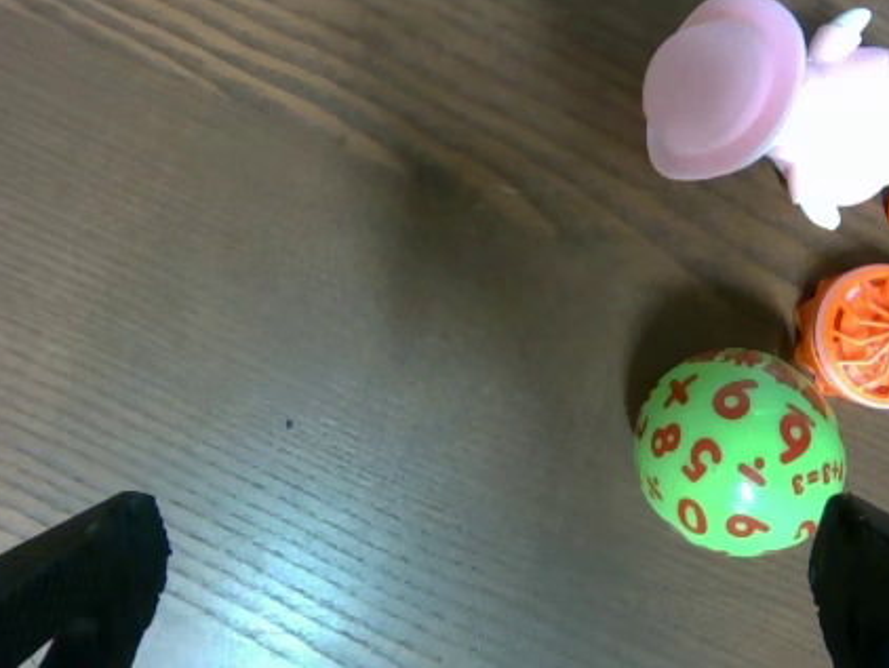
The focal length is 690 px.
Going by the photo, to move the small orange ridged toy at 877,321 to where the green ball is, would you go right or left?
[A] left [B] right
[A]
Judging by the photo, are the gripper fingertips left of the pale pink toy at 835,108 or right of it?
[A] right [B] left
[B]
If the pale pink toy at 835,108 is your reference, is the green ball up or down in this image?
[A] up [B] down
[B]
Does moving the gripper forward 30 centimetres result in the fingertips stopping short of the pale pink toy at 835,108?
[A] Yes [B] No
[B]
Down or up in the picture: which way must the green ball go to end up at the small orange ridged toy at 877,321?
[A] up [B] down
[A]
